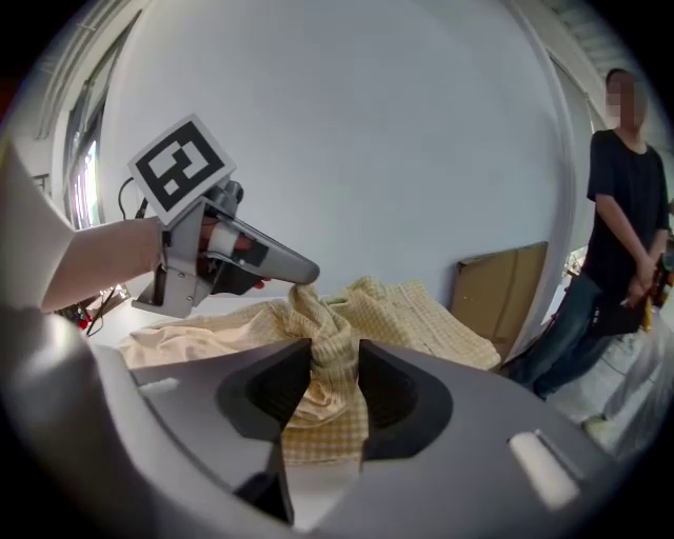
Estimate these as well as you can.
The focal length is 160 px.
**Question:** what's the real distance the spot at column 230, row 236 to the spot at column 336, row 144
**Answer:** Taking depth into account, the spot at column 230, row 236 and the spot at column 336, row 144 are 336 millimeters apart.

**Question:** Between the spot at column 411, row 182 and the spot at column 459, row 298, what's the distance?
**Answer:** As the crow flies, the spot at column 411, row 182 to the spot at column 459, row 298 is 385 millimeters.

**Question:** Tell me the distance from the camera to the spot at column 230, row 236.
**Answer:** Looking through the camera, the spot at column 230, row 236 is about 111 millimeters away.

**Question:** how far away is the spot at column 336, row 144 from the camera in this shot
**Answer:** The camera is separated from the spot at column 336, row 144 by 314 millimeters.

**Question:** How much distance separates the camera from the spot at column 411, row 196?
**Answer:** The depth at the spot at column 411, row 196 is 355 millimeters.

